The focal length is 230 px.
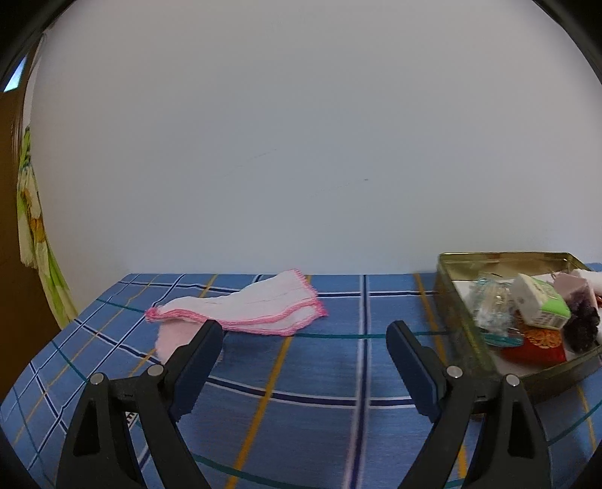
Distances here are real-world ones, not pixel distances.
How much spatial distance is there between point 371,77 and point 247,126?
0.574 ft

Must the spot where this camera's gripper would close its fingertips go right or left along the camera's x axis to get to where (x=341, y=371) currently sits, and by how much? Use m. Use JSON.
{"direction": "right", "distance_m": 0.034}

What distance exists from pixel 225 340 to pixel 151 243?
0.295 metres

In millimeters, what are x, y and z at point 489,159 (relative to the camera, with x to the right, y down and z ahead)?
(251, -134, 215)

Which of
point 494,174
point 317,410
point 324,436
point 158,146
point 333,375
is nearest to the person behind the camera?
point 324,436

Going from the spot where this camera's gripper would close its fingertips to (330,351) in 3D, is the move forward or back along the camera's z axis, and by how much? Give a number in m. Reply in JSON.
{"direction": "forward", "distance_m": 0.081}

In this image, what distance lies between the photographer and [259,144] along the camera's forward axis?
0.279m

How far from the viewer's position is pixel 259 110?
257 mm

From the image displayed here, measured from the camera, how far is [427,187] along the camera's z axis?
259 mm

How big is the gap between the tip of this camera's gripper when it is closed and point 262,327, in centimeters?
12.0

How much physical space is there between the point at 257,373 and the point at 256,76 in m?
0.352

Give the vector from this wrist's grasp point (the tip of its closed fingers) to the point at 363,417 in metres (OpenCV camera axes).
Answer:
(0.046, 0.087, 0.013)

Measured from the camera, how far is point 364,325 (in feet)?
0.778

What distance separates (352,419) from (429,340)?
11.4 centimetres

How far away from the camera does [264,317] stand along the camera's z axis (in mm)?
247

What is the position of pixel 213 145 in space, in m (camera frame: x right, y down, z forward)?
(-0.130, -0.164, 0.289)

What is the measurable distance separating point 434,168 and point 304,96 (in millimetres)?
188

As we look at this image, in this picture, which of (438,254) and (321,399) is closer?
(321,399)

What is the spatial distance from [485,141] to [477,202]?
88mm

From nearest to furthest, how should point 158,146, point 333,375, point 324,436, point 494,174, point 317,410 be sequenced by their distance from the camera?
1. point 324,436
2. point 317,410
3. point 333,375
4. point 494,174
5. point 158,146

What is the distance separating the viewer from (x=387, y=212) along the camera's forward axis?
0.938 ft

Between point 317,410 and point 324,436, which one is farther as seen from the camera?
point 317,410

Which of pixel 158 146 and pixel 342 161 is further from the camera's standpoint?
pixel 158 146

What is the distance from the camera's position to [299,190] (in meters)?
0.297

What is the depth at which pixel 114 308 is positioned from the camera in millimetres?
317

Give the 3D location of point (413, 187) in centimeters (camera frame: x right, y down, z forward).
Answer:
(14.1, -9.1, 26.4)

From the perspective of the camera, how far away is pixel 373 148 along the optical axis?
0.254 metres
